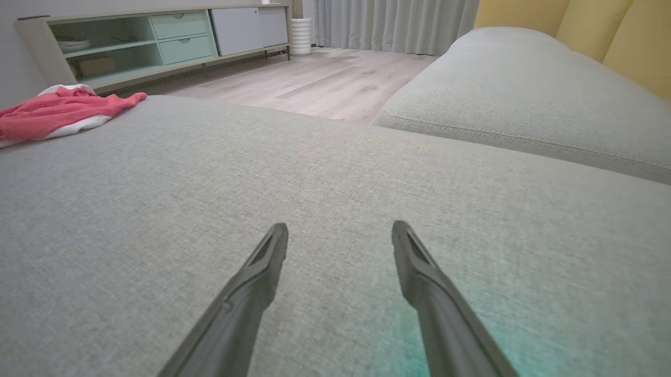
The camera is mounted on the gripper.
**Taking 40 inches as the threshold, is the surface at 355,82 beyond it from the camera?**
Yes

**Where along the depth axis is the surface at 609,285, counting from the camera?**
4 inches

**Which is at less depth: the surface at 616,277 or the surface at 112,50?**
The surface at 616,277

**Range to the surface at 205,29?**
74 inches

